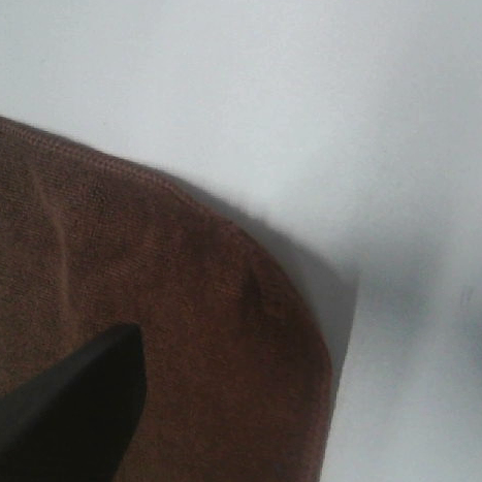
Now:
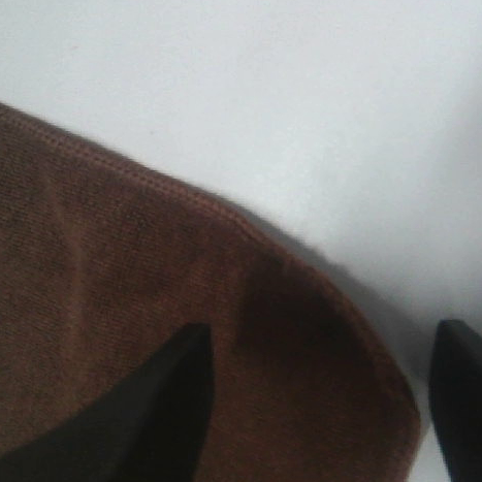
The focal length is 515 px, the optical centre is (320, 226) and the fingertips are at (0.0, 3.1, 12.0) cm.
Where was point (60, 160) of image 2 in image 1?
[40, 155]
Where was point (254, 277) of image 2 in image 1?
[192, 236]
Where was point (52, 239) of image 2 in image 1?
[43, 223]
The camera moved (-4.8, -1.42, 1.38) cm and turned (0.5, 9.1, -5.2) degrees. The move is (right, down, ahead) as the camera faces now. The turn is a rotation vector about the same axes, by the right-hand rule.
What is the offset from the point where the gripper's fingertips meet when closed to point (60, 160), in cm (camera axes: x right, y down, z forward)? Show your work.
Match in image 1: (40, 155)
Lens distortion: small
Without the rotation = (40, 155) rotated by (-0.5, -9.1, 5.2) degrees = (-68, 120)
Shift in x = -68 - 60 = -128 px
Pixels from centre = -68 - 320 = -388 px
Depth = (focal length * move right - pixels from centre * move ahead) / shift = (515 * (-4.8) - (-388) * 1.38) / (-128) = (-2472 - (-535.44)) / (-128) = -1936.56 / (-128) = 15.1 cm
Right of the camera = (x - centre x) * depth / focal length = (60 - 320) * 15.1 / 515 = -7.6 cm
Down from the camera = (y - centre y) * depth / focal length = (160 - 226) * 15.1 / 515 = -1.9 cm
From the fingertips = (right, down, depth) - fingertips = (-7.6, -1.9, 15.1) - (0.0, 3.1, 12.0) = (-7.6, -5.0, 3.1) cm
Between the fingers? no
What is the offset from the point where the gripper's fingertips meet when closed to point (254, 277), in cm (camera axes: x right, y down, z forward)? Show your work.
Match in image 1: (192, 236)
Lens distortion: small
Without the rotation = (192, 236) rotated by (-0.5, -9.1, 5.2) degrees = (100, 225)
Shift in x = 100 - 254 = -154 px
Pixels from centre = 100 - 320 = -220 px
Depth = (focal length * move right - pixels from centre * move ahead) / shift = (515 * (-4.8) - (-220) * 1.38) / (-154) = (-2472 - (-303.6)) / (-154) = -2168.4 / (-154) = 14.1 cm
Right of the camera = (x - centre x) * depth / focal length = (254 - 320) * 14.1 / 515 = -1.8 cm
Down from the camera = (y - centre y) * depth / focal length = (277 - 226) * 14.1 / 515 = 1.4 cm
From the fingertips = (right, down, depth) - fingertips = (-1.8, 1.4, 14.1) - (0.0, 3.1, 12.0) = (-1.8, -1.7, 2.1) cm
Between the fingers? no
